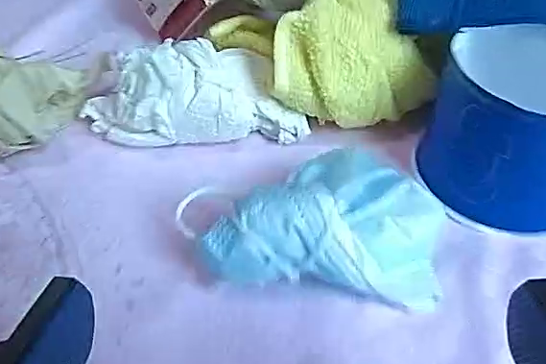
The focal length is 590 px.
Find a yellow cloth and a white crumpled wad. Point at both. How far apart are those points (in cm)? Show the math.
Yellow cloth: at (350, 58), depth: about 22.3 cm
White crumpled wad: at (187, 97), depth: about 22.5 cm
Offset across the image: about 6.4 cm
Depth offset = 22.5 - 22.3 = 0.2 cm
Total distance = sqrt(offset across the image^2 + depth offset^2) = sqrt(6.4^2 + 0.2^2) = 6.4 cm
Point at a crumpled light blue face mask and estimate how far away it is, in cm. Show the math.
Location: (322, 232)
Edges: (232, 206), (437, 238)
Apparent size = sqrt((437 - 232)^2 + (238 - 206)^2) = 207 px
True size: about 6.6 cm
Depth = focal length * true size / apparent size = 590 * 6.6 / 207 = 18.8 cm
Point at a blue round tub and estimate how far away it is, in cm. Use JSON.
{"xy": [523, 126], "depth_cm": 18.2}
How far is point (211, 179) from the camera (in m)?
0.229
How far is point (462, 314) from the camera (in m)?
0.178
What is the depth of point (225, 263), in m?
0.176
